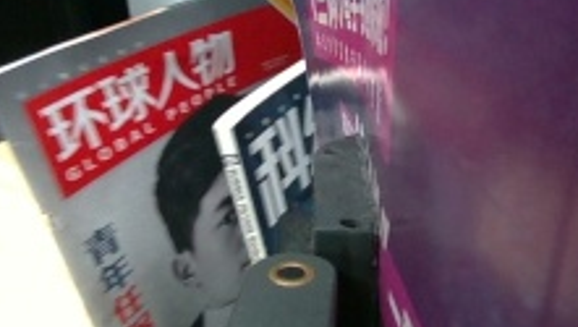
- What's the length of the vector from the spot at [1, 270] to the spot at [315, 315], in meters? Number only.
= 0.567
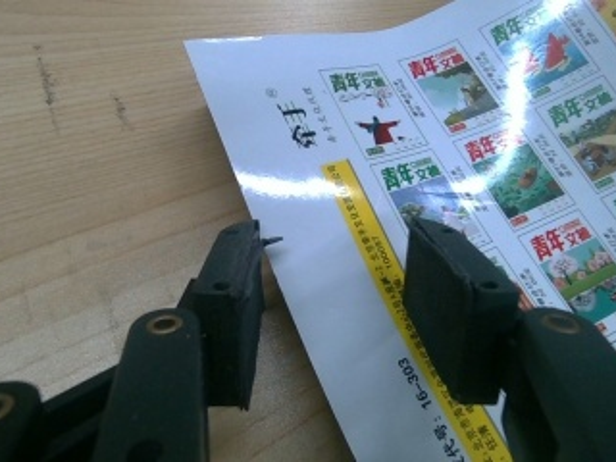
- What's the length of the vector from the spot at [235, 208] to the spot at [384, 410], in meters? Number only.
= 0.070
